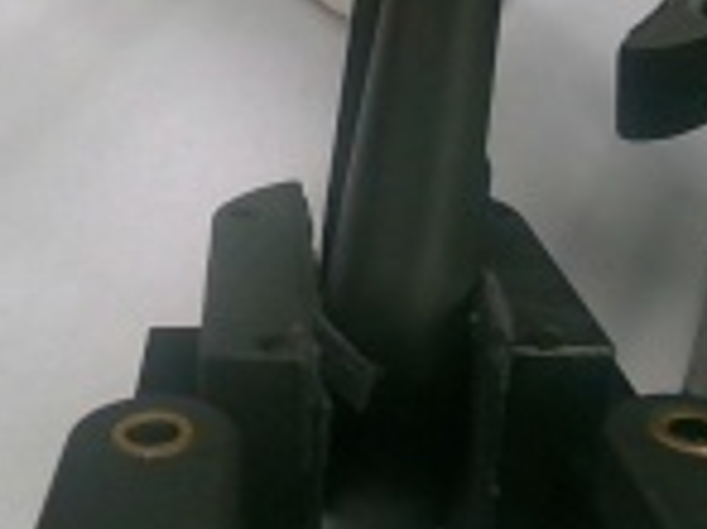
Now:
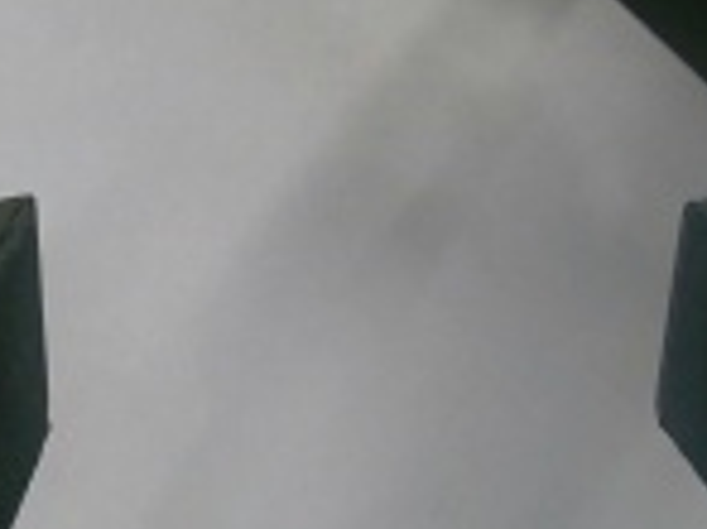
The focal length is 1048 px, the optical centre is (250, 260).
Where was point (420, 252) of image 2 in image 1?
hidden
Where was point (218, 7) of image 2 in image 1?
[79, 166]
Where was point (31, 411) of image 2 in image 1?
on the gripper
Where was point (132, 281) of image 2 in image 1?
out of view
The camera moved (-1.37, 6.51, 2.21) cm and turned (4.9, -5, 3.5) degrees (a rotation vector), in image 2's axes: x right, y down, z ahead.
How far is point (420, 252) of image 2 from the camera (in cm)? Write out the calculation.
Same point in image 1: hidden, so can't triangulate
Depth ≈ 24.0 cm
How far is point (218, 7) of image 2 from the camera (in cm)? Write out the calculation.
Same point in image 1: (79, 166)
Lens distortion: small
With the camera's turn undone = (79, 166) rotated by (-4.9, 5, -3.5) degrees = (170, 264)
Shift in y = 264 − 7 = 257 px
Pixels from centre = 264 − 260 = 4 px
Depth = (focal length × move down − pixels from centre × move ahead) ÷ shift = (1048 × 6.51 − 4 × 2.21) ÷ 257 = (6822.48 − 8.84) ÷ 257 = 6813.64 ÷ 257 = 26.5 cm
